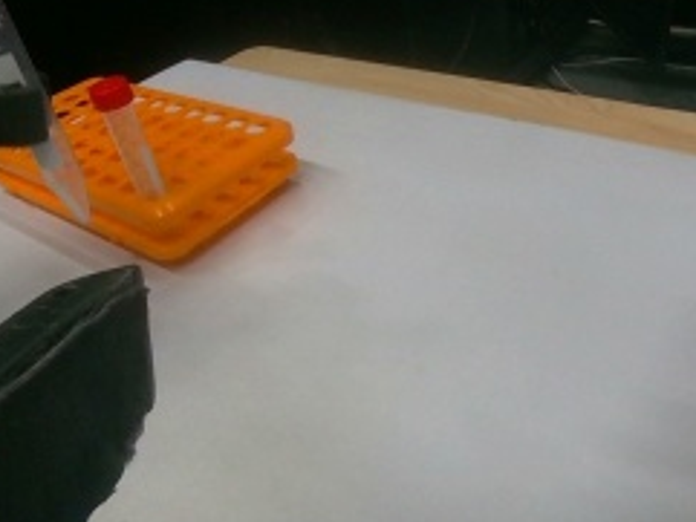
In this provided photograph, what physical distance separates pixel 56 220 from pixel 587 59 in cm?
187.2

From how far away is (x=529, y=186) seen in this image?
403mm

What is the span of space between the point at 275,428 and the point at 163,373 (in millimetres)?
77

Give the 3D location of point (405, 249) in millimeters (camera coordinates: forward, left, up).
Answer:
(374, -35, 7)

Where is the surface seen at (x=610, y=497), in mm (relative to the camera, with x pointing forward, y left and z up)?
(234, -101, -91)

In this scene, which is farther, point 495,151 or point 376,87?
point 376,87

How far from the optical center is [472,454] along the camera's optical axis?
0.261 meters

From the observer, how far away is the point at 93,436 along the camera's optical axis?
77mm

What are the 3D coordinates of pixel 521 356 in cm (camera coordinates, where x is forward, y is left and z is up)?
(29.6, -8.3, -4.6)

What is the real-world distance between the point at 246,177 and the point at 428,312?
0.166 metres

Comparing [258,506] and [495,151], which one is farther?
[495,151]

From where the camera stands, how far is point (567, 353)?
29.2cm

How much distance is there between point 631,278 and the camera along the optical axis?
12.68 inches

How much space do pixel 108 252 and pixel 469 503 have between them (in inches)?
11.55

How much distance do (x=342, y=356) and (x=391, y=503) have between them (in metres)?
0.086

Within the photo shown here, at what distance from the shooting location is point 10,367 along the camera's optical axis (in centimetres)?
6.5

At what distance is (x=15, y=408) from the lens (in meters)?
0.063

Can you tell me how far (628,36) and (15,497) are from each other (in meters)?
1.972

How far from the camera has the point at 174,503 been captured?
0.269 metres

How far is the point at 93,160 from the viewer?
43.1 centimetres

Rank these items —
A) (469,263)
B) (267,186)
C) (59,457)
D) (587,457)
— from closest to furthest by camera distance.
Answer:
(59,457) < (587,457) < (469,263) < (267,186)

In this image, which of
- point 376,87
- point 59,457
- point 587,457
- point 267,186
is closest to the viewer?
point 59,457

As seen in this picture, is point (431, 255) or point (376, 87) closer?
point (431, 255)
